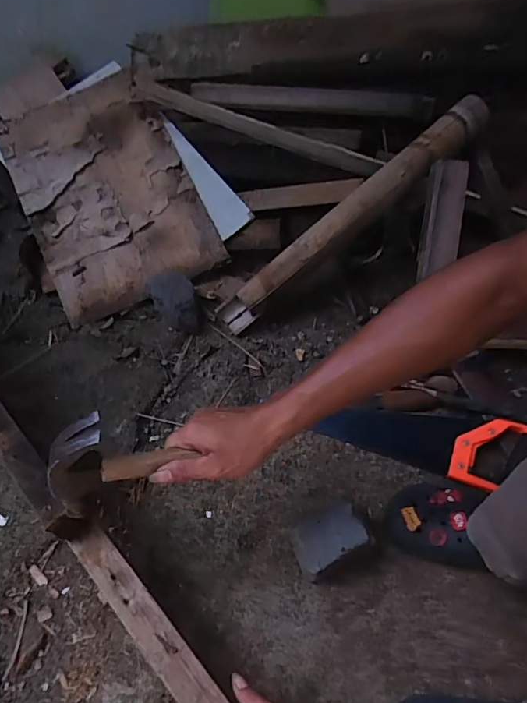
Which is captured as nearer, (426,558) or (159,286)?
(426,558)

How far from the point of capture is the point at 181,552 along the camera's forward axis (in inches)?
24.05

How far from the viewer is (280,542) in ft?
2.047

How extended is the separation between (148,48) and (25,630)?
3.648 ft

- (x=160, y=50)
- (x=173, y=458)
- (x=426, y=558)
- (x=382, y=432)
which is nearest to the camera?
(x=173, y=458)

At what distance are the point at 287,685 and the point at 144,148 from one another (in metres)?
0.965

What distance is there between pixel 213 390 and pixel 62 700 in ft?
1.530

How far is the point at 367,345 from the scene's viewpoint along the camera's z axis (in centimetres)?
42.1

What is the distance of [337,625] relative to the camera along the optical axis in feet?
1.846

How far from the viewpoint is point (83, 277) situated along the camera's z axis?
2.911 ft

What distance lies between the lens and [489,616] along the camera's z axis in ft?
1.873

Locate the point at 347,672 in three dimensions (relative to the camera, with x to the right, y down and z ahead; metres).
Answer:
(0.102, 0.392, 0.535)

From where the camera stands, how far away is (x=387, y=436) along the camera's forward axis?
0.719m

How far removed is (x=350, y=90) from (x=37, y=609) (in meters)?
1.022

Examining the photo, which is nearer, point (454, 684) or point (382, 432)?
point (454, 684)

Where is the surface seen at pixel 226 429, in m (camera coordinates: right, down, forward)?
(-0.036, 0.076, 0.438)

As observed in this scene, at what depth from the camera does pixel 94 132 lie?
974mm

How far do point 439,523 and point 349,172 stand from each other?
0.676m

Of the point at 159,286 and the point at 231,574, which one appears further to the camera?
the point at 159,286

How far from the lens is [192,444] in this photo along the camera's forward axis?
44.8 cm

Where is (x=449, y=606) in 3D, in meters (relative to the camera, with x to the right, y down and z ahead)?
(0.241, 0.332, 0.577)

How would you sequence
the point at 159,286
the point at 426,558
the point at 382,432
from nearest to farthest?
the point at 426,558 < the point at 382,432 < the point at 159,286

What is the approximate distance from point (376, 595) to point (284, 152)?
2.586 ft
